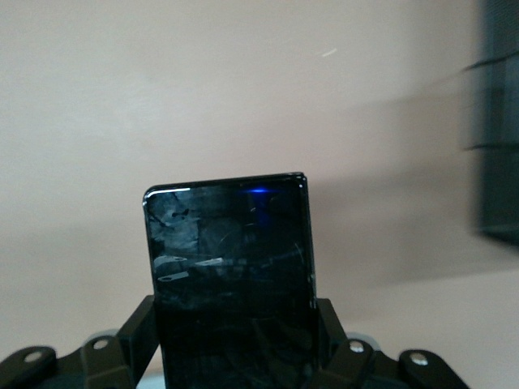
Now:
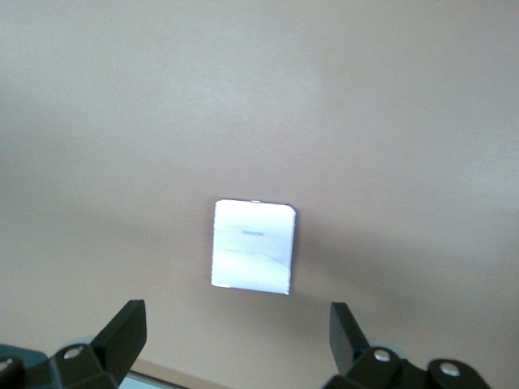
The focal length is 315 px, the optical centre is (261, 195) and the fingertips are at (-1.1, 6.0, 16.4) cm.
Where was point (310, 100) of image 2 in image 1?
[146, 95]
